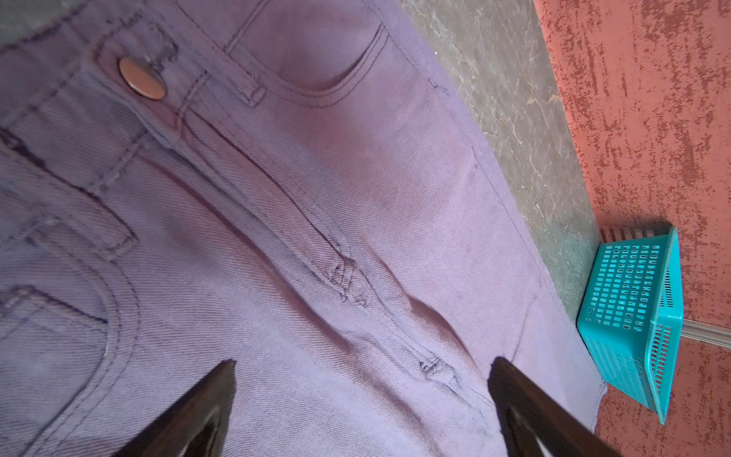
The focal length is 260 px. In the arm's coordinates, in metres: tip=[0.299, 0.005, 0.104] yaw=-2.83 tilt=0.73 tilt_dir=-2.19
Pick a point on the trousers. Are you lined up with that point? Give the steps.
Trousers: at (316, 189)
Where the gripper would land if lowered vertically: (283, 302)
Error right in the image ≈ 0.024 m
Error up in the image ≈ 0.069 m
Image right, in the arm's axes = (cos(yaw), sin(yaw)) = (cos(-2.83), sin(-2.83)) = (-0.952, -0.307)
Image up, in the arm's axes = (-sin(yaw), cos(yaw)) = (0.307, -0.952)
Move = error right · image right + error up · image up = 0.024 · (-0.952, -0.307) + 0.069 · (0.307, -0.952) = (-0.002, -0.073) m
Goal = tip + move = (0.299, 0.005) + (-0.002, -0.073) = (0.297, -0.068) m
Length of the move = √((-0.002)² + (-0.073)²) = 0.073 m
Lined up (within 0.02 m)? 0.073 ≥ 0.02, so no
